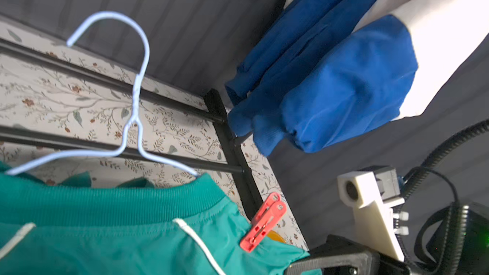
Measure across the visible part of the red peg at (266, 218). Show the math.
Physical span ≈ 5.9 cm
Edge pixels: (244, 250), (282, 197)
Span in pixels = √((282 − 244)² + (250 − 197)²) = 65 px
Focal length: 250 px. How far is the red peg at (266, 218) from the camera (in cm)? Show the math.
Depth = focal length × physical span / span in pixels = 250 × 5.9 / 65 = 22.7 cm
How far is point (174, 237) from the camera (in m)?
0.199
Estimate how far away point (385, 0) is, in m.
0.303
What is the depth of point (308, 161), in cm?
79.0
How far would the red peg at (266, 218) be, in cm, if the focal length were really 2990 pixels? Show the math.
Depth = focal length × physical span / span in pixels = 2990 × 5.9 / 65 = 271.4 cm
